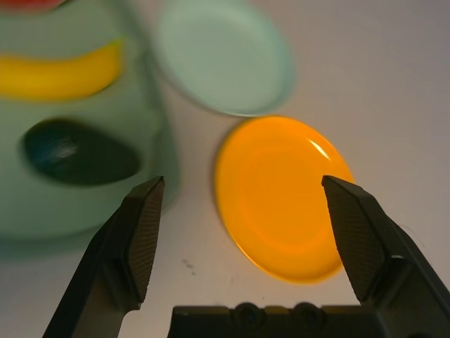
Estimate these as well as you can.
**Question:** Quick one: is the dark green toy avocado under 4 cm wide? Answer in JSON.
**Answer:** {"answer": false}

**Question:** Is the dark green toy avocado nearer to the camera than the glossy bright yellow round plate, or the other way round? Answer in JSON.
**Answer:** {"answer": "dark green toy avocado"}

